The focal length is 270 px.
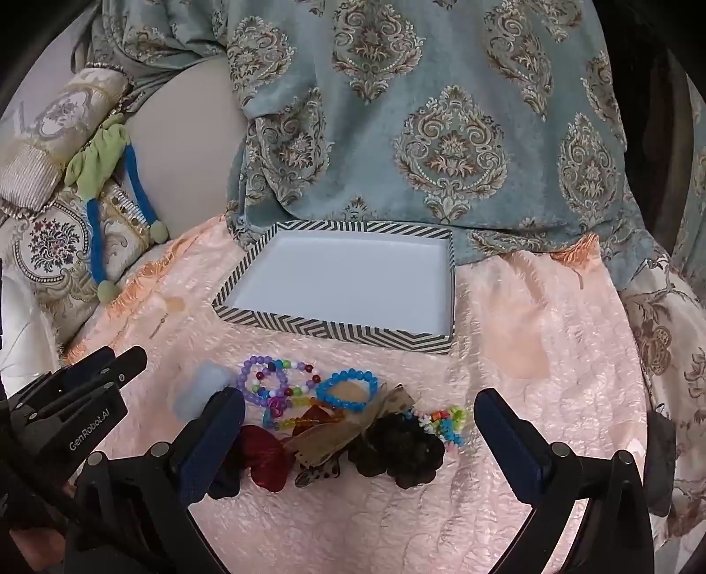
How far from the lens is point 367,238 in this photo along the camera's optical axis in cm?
47.1

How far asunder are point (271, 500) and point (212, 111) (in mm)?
748

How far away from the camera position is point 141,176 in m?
0.576

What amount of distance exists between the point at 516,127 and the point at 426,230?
0.849 ft

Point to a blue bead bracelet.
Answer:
(348,389)

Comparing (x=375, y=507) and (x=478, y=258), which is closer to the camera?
(x=375, y=507)

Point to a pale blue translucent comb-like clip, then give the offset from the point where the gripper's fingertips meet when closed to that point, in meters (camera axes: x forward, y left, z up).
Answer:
[199,389], offset (0.127, 0.172, -0.046)

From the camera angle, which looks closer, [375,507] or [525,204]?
[375,507]

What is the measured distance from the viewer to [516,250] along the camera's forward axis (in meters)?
0.395

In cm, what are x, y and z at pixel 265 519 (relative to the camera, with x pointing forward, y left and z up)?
(18.8, 8.3, -18.8)

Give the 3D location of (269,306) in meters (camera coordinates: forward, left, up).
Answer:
(0.389, 0.127, 0.011)

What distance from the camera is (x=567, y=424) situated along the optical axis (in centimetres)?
21.4

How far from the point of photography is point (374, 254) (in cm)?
44.7

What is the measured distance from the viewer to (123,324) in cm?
40.0

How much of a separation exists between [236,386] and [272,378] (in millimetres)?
46

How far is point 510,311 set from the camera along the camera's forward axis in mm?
339

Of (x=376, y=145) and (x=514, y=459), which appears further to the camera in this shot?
(x=376, y=145)

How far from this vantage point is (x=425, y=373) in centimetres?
29.2

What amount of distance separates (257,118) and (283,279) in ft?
1.069

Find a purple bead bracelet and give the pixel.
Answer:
(251,380)
